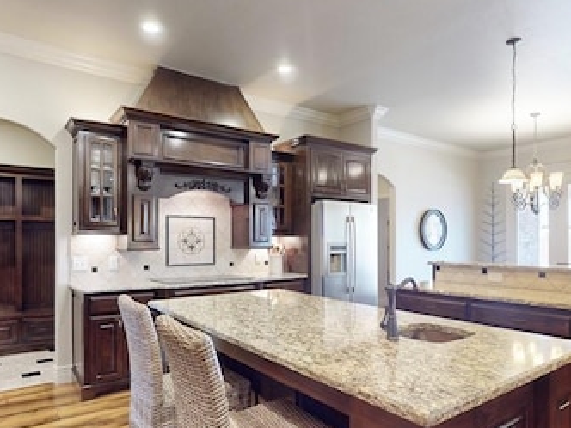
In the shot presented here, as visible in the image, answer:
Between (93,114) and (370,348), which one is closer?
(370,348)

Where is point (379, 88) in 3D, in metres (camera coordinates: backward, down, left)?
(-4.94, -1.39, -1.07)

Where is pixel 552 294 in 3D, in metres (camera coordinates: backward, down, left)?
(-3.01, 0.58, -1.93)

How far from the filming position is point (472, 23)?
3.44 m

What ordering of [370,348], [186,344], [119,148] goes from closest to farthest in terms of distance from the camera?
[186,344] → [370,348] → [119,148]

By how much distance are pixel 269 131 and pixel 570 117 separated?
13.3ft

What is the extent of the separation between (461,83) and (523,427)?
4.06m

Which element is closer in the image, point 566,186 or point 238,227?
point 238,227

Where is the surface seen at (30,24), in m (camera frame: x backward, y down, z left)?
(-3.75, -1.50, 2.02)

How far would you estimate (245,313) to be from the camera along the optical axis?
2324 millimetres

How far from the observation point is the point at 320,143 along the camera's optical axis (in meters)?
5.15

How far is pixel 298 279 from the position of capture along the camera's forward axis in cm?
487

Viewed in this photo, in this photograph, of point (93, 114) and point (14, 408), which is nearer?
point (14, 408)

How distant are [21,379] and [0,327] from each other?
50.0 inches

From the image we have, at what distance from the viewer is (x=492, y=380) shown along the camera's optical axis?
1.22m

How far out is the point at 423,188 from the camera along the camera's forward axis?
707 cm

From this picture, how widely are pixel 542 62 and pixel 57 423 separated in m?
5.10

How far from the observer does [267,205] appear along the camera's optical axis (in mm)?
4978

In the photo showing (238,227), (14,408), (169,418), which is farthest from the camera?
(238,227)

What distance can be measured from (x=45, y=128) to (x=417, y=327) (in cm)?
373

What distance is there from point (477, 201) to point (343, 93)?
4101 mm

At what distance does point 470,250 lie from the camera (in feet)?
25.2

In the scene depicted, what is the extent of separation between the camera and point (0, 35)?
3.93 meters
